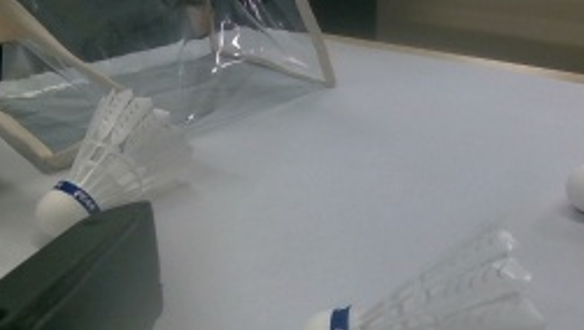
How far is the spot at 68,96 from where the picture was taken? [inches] 18.8 inches
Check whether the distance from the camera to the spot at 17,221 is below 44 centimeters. yes
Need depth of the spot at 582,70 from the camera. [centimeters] 137.5 centimeters
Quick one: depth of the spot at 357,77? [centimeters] 48.3 centimeters
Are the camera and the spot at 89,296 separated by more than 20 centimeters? no
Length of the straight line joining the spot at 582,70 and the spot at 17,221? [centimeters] 149.7 centimeters
